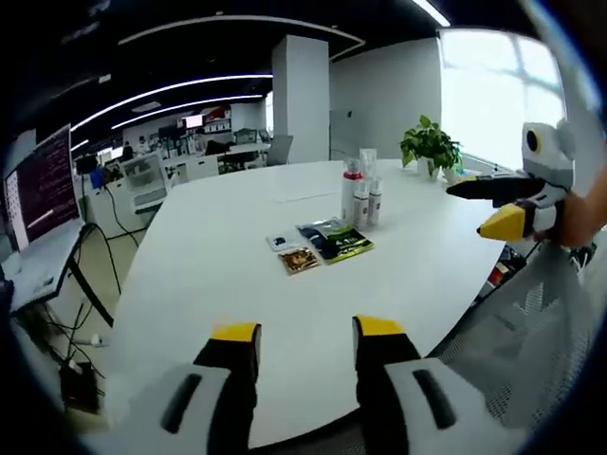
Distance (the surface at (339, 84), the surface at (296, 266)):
4035 mm.
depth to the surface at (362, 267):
350 mm.
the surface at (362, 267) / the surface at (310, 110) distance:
2982 mm.
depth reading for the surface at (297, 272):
344 mm.
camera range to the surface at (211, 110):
4501 mm.
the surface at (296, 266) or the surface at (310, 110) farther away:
The surface at (310, 110).
